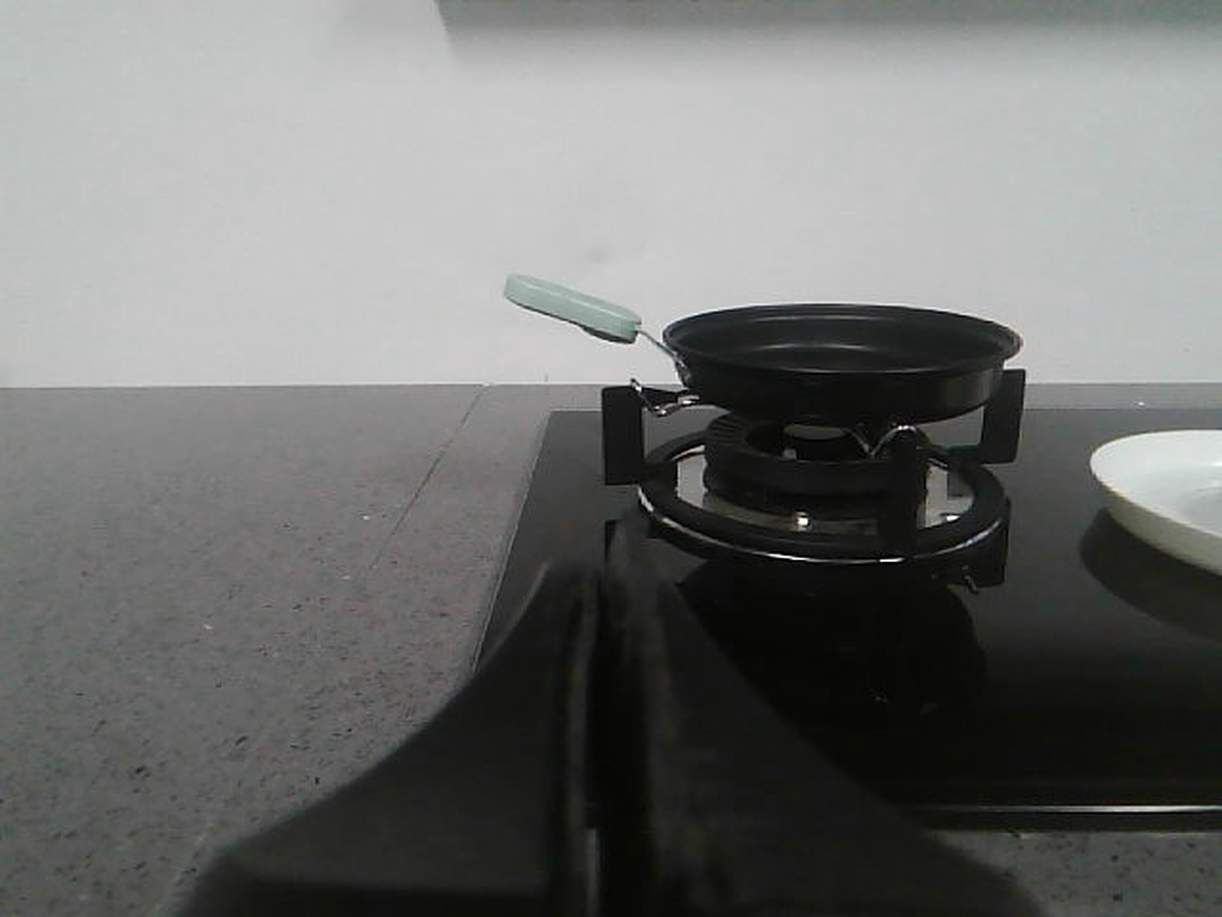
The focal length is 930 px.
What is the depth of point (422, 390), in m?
0.718
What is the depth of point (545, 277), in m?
0.715
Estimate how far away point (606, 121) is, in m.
0.681
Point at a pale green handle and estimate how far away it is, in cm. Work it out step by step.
Position in the image: (600, 316)
Opposite edges: (506, 285), (638, 331)
Apparent size = sqrt((638 - 506)^2 + (331 - 285)^2) = 140 px
Actual size ≈ 6.0 cm
Distance = focal length * actual size / apparent size = 930 * 6.0 / 140 = 39.9 cm
